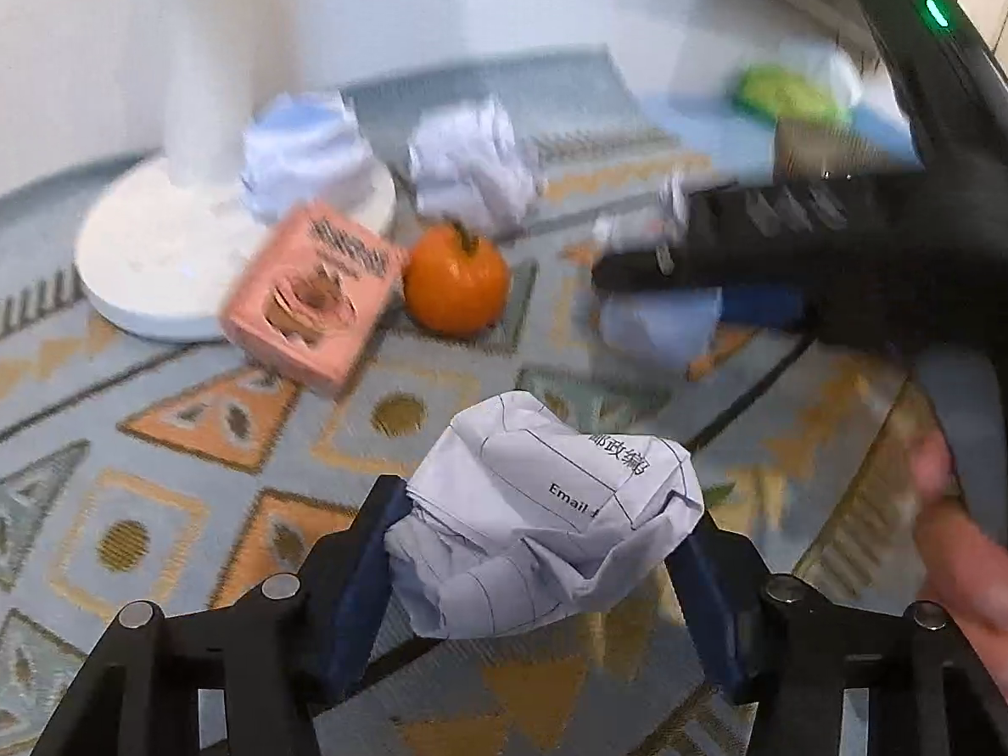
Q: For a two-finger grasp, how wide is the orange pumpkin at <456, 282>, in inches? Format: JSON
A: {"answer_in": 1.4}
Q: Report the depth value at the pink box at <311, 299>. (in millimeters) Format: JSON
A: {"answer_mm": 136}
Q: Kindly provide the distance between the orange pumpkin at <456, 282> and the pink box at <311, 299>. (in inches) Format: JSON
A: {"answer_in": 1.7}
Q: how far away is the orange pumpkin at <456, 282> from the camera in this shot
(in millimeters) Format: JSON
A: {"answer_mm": 154}
